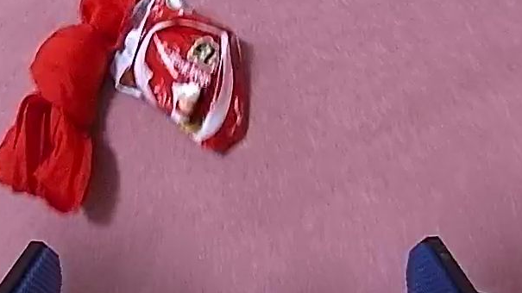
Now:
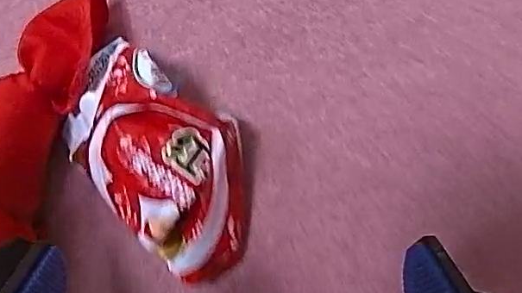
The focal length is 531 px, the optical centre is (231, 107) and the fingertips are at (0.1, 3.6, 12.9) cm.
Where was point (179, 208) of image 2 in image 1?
[200, 88]
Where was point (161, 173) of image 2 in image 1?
[187, 66]
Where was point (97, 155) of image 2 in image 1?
[141, 63]
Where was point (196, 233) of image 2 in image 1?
[211, 108]
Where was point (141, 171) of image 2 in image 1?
[174, 66]
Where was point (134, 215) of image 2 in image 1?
[168, 99]
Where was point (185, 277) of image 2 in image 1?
[204, 142]
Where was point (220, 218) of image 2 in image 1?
[228, 99]
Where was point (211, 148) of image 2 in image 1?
[221, 49]
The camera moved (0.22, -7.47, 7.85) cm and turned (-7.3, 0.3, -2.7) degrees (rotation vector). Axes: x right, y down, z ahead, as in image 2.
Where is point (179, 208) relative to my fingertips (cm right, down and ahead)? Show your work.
Match in image 1: (200, 88)
Lens distortion: small
With the camera's turn undone = (200, 88) rotated by (7.3, -0.3, 2.7) degrees = (199, 18)
Shift in y = 18 - 208 = -190 px
Pixels from centre = 18 - 107 = -89 px
Depth = (focal length * move down - pixels from centre * move ahead) / shift = (531 * (-7.47) - (-89) * 7.85) / (-190) = (-3966.57 - (-698.65)) / (-190) = -3267.92 / (-190) = 17.2 cm
Right of the camera = (x - centre x) * depth / focal length = (179 - 231) * 17.2 / 531 = -1.7 cm
Down from the camera = (y - centre y) * depth / focal length = (208 - 107) * 17.2 / 531 = 3.3 cm
From the fingertips = (right, down, depth) - fingertips = (-1.7, 3.3, 17.2) - (0.1, 3.6, 12.9) = (-1.8, -0.3, 4.3) cm
Would closing now pinch that exact spot? no
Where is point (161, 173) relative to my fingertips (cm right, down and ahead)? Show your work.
Match in image 1: (187, 66)
Lens distortion: small
With the camera's turn undone = (187, 66) rotated by (7.3, -0.3, 2.7) degrees = (187, -5)
Shift in y = -5 - 173 = -178 px
Pixels from centre = -5 - 107 = -112 px
Depth = (focal length * move down - pixels from centre * move ahead) / shift = (531 * (-7.47) - (-112) * 7.85) / (-178) = (-3966.57 - (-879.2)) / (-178) = -3087.37 / (-178) = 17.3 cm
Right of the camera = (x - centre x) * depth / focal length = (161 - 231) * 17.3 / 531 = -2.3 cm
Down from the camera = (y - centre y) * depth / focal length = (173 - 107) * 17.3 / 531 = 2.2 cm
From the fingertips = (right, down, depth) - fingertips = (-2.3, 2.2, 17.3) - (0.1, 3.6, 12.9) = (-2.4, -1.4, 4.4) cm
Would closing now pinch that exact spot? no
